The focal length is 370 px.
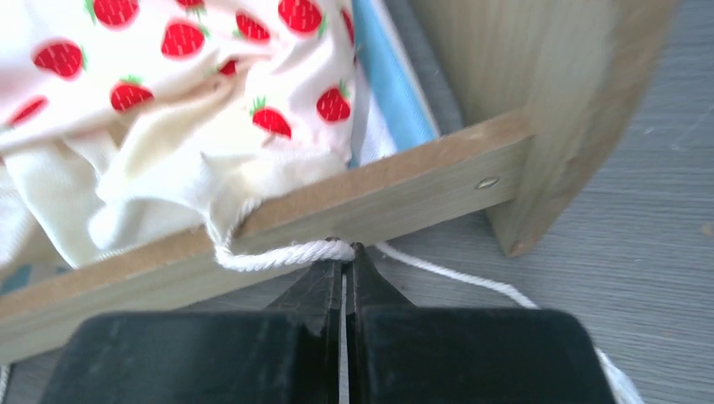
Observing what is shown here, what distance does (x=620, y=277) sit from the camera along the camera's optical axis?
20.9 cm

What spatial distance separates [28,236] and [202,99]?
9.7cm

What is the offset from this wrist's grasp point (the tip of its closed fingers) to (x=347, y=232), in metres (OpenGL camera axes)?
(0.001, 0.007, -0.007)

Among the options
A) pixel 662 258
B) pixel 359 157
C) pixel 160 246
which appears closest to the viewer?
pixel 160 246

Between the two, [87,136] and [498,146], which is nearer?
[498,146]

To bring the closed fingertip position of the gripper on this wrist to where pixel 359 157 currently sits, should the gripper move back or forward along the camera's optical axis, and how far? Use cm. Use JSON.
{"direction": "forward", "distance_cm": 1.9}

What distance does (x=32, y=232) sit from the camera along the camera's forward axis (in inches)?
6.19

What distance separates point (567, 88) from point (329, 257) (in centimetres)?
8.4

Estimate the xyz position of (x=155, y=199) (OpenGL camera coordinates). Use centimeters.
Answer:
(-7.5, 0.3, -13.8)

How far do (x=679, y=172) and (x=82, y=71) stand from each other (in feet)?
1.05

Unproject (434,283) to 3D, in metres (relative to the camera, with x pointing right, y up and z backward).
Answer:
(0.052, -0.049, -0.234)

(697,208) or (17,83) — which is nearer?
(17,83)

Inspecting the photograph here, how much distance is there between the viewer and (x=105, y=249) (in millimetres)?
153

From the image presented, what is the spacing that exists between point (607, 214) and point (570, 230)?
24 mm

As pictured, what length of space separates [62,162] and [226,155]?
82mm

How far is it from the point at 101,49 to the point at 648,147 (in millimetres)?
303

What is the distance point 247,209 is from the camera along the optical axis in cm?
13.7

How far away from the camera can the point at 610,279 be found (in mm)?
210

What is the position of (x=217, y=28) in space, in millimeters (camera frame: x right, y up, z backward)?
(-55, 72, -146)

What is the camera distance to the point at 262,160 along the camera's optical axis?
0.456 ft

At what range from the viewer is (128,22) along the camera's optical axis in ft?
0.47

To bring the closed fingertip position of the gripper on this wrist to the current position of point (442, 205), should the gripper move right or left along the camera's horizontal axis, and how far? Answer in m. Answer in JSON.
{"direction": "right", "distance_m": 0.041}

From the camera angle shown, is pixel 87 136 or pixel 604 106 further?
pixel 87 136

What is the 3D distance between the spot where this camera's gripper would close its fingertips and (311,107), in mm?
61

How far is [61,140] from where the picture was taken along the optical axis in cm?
15.7

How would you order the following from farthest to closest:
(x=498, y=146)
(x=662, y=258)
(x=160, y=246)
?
(x=662, y=258) > (x=160, y=246) > (x=498, y=146)

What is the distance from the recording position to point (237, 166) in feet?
0.45
